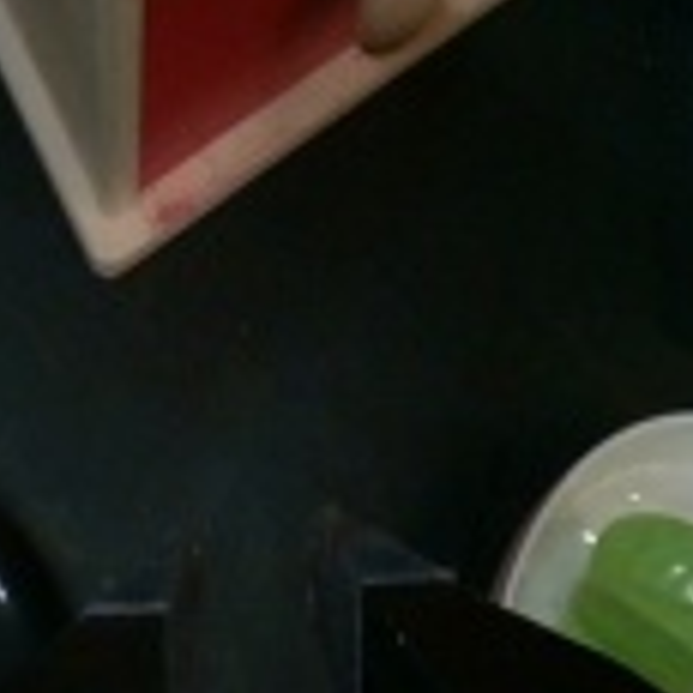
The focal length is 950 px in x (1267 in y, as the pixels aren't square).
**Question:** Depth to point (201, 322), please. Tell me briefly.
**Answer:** I'd estimate 25.2 cm.

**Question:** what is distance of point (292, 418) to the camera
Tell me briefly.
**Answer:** It's 25.2 cm away.

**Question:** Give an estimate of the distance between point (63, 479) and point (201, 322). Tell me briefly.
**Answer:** ~4.8 cm

